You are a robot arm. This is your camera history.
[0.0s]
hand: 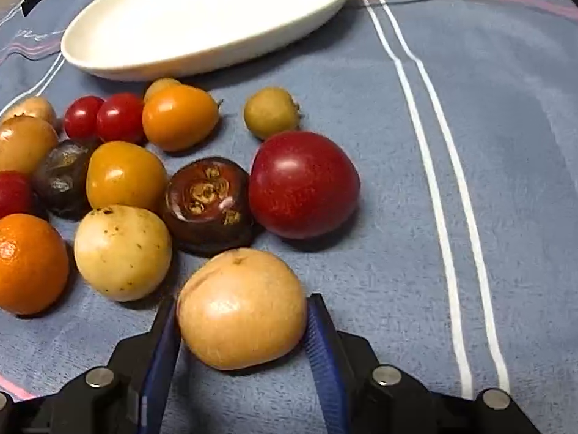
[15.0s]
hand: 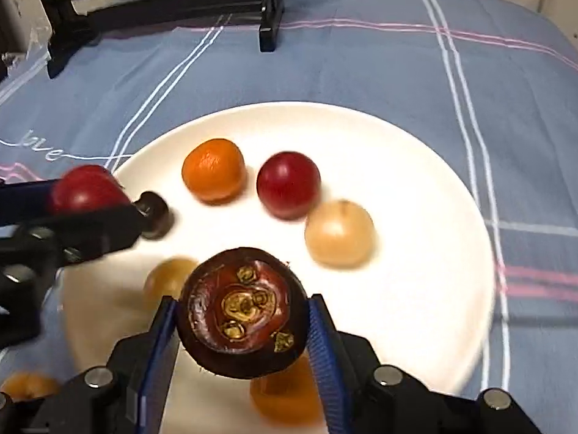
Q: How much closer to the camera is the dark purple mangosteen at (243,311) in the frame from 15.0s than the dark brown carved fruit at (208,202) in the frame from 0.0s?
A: 0.039 m
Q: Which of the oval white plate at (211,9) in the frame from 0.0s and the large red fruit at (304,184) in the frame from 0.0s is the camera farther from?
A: the oval white plate
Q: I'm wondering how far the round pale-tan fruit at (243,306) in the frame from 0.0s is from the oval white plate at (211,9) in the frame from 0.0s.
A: 0.286 m
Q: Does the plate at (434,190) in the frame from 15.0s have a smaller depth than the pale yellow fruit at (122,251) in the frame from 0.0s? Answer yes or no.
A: no
